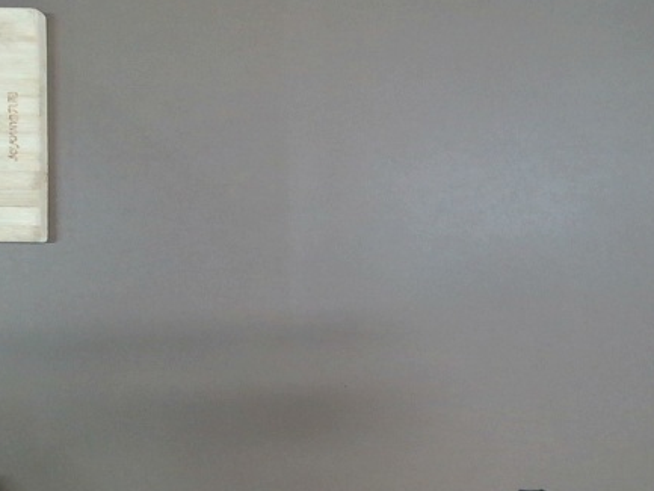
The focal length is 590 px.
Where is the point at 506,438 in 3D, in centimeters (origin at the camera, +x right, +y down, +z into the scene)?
(19.1, 20.6, 59.4)

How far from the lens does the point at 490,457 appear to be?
1.954 feet

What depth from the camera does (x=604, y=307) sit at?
0.582m

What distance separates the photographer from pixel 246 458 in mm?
627

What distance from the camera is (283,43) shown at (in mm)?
622

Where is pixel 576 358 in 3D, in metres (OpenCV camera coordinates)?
(0.262, 0.119, 0.585)

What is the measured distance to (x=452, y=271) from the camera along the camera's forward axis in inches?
23.66

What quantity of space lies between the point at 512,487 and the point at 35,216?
1.903 feet

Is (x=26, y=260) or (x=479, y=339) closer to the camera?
(x=479, y=339)

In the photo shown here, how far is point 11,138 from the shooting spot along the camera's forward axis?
25.37 inches

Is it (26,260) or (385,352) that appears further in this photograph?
(26,260)

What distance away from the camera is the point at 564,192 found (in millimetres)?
587

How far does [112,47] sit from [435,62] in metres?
0.335

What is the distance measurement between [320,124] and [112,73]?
0.224 m

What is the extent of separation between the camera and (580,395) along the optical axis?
1.917 feet

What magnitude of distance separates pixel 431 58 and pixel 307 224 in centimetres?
21.2

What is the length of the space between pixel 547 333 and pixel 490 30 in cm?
31.6

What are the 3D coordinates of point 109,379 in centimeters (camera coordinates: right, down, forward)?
(-23.3, 14.6, 64.5)

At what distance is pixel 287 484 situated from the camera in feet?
2.041

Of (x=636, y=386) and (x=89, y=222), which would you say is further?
(x=89, y=222)

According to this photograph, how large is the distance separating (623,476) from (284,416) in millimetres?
368
